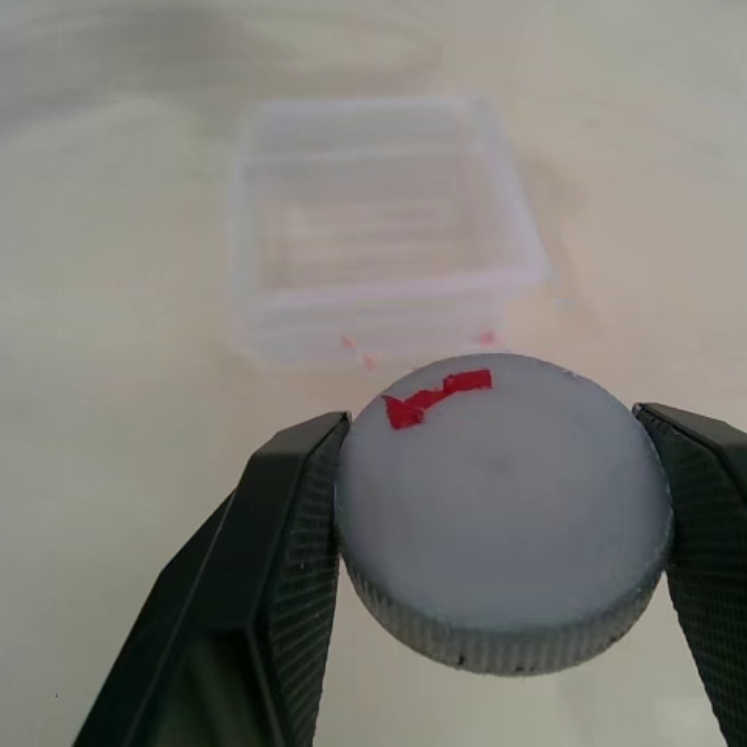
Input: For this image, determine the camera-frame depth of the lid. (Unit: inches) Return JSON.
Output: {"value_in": 3.2}
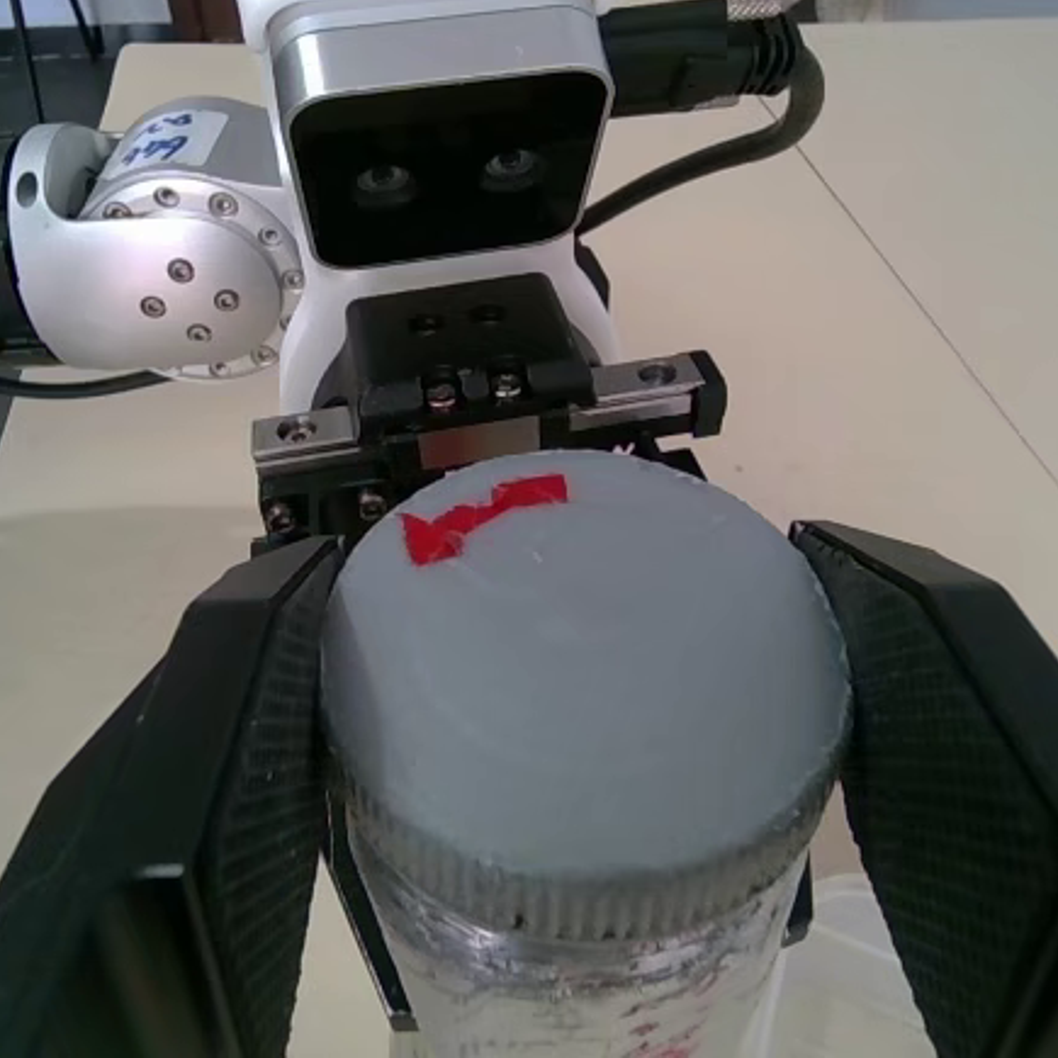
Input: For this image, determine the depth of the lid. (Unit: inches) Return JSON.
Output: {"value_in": 3.3}
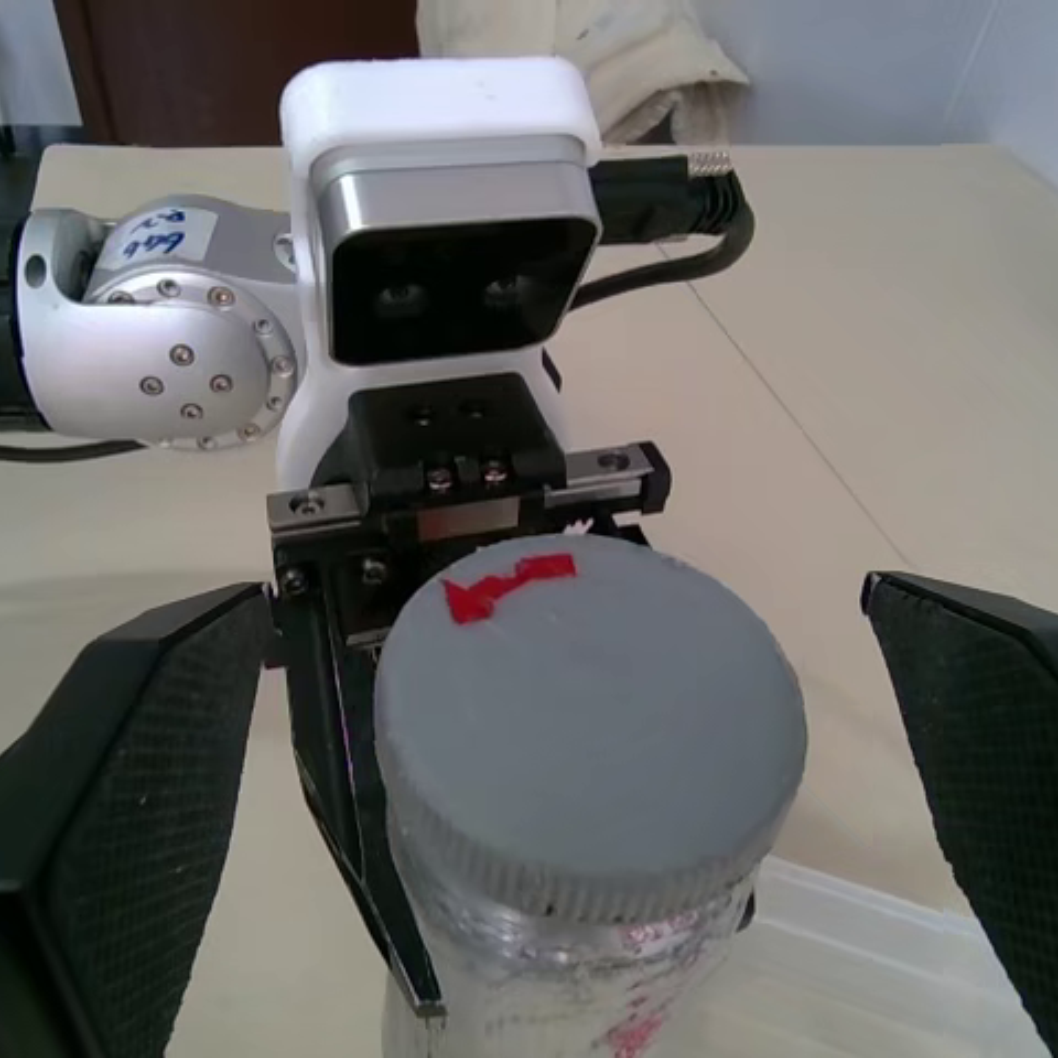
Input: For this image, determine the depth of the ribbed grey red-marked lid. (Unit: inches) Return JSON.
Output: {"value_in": 3.5}
